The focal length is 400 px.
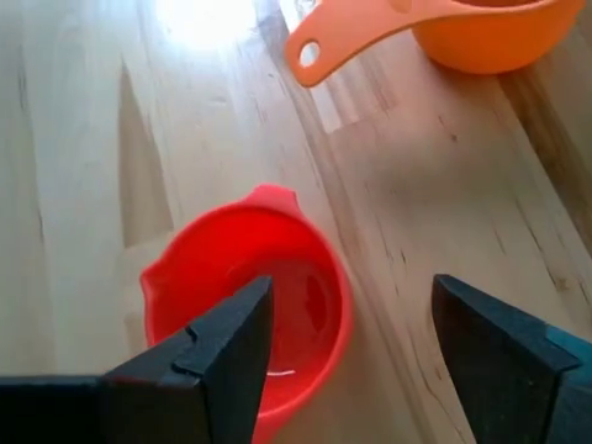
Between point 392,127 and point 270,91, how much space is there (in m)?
0.072

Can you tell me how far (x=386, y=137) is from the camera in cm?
19.9

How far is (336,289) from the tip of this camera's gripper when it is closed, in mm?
69

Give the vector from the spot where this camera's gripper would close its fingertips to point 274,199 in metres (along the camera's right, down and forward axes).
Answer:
(-0.025, -0.028, 0.048)

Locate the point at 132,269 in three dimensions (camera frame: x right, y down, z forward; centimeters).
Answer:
(-8.8, 2.6, 22.1)

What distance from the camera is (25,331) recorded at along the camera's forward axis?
23.0 cm

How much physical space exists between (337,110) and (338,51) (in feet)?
0.151

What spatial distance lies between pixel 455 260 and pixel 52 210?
22.9 centimetres

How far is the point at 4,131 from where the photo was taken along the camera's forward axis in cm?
27.2

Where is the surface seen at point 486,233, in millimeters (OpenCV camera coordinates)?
(86, 5, 175)

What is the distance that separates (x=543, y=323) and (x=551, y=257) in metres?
0.112

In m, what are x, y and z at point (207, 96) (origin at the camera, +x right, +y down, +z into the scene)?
(-0.051, -0.072, 0.235)

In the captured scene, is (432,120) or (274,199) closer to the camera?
(274,199)

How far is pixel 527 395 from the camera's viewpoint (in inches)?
2.51

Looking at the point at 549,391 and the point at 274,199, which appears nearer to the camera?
the point at 549,391

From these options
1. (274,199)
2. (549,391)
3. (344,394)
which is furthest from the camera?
(344,394)

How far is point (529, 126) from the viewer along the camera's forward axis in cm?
18.1

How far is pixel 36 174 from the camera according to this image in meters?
0.255

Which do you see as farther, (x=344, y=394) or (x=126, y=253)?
(x=126, y=253)

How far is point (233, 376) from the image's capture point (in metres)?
0.071

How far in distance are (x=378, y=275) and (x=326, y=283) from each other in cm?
2.5

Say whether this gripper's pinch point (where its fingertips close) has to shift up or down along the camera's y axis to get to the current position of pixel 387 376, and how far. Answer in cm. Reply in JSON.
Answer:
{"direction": "down", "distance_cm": 4.9}

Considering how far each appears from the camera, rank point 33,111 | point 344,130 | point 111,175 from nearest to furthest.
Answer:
1. point 344,130
2. point 111,175
3. point 33,111

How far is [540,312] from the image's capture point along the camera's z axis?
16.2 cm

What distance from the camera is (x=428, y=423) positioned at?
6.48 inches

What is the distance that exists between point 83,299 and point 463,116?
8.73 inches

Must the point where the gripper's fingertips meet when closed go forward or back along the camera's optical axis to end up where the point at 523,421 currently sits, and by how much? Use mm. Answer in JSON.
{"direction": "back", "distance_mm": 43}
